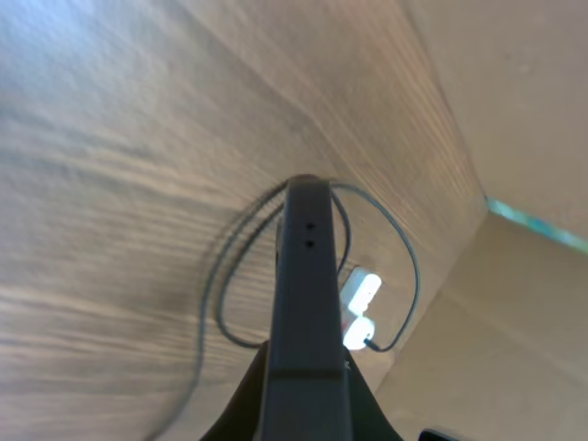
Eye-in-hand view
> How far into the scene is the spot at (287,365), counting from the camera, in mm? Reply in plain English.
The distance between the lens and the spot at (287,365) is 73 millimetres.
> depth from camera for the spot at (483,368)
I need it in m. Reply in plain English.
From where the picture was taken, the spot at (483,368) is about 0.788 metres away.
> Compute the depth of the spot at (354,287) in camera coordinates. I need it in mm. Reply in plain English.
In this image, the depth of the spot at (354,287) is roughly 558 millimetres.
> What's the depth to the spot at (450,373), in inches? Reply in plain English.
The spot at (450,373) appears at a camera distance of 32.2 inches.
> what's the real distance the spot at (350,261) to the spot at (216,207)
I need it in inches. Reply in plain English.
Measured point to point, the spot at (350,261) and the spot at (216,207) are 10.2 inches apart.
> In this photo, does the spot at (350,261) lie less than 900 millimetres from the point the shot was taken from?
yes
